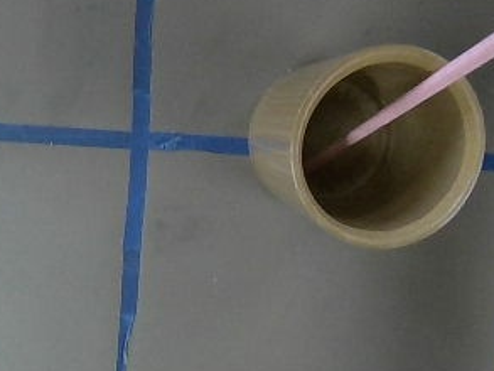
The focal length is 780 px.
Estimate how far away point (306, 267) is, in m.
0.465
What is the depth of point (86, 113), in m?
0.440
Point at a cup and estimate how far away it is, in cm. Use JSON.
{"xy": [393, 188], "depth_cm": 40.1}
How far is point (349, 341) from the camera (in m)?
0.477
